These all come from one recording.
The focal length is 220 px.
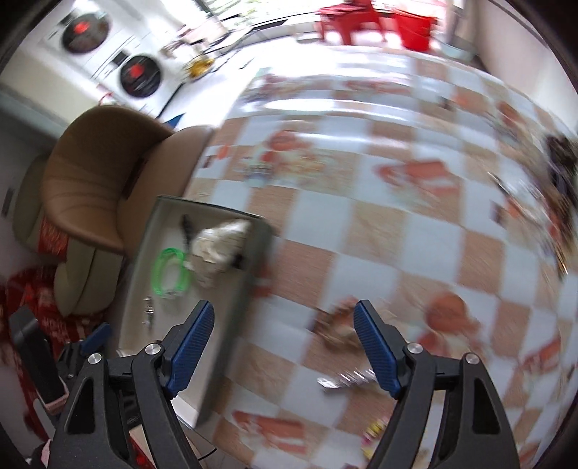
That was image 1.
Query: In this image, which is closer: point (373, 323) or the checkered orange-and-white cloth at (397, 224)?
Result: Of point (373, 323) and the checkered orange-and-white cloth at (397, 224), the shallower in depth is point (373, 323).
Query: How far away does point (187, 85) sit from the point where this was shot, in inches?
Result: Point (187, 85) is at a depth of 67.6 in.
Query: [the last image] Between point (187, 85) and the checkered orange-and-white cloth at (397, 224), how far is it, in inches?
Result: distance from the checkered orange-and-white cloth at (397, 224) to point (187, 85) is roughly 99.0 in
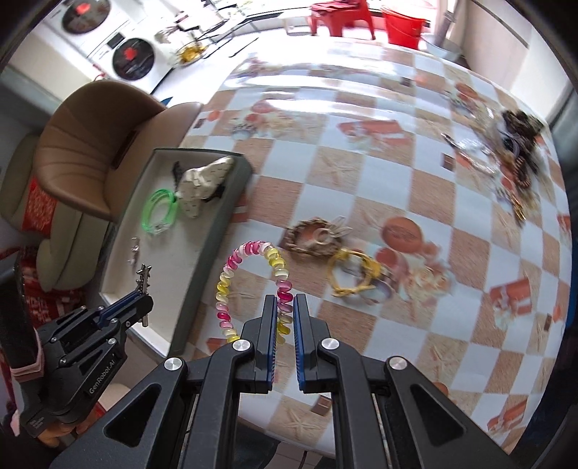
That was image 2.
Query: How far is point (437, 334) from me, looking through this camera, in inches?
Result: The estimated depth of point (437, 334) from the camera is 7.7 in.
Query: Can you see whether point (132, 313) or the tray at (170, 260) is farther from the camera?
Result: Between point (132, 313) and the tray at (170, 260), the greater distance from the camera belongs to the tray at (170, 260).
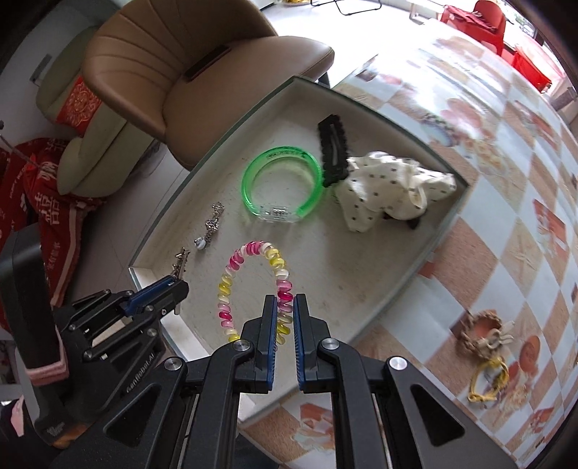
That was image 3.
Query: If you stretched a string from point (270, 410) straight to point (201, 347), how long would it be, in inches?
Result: Going straight from point (270, 410) to point (201, 347) covers 4.0 in.
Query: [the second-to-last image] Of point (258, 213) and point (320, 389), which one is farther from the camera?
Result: Of point (320, 389) and point (258, 213), the more distant from the viewpoint is point (258, 213).
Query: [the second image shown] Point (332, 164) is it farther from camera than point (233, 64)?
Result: no
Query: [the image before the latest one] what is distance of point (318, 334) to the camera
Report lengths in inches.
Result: Point (318, 334) appears at a camera distance of 3.4 in.
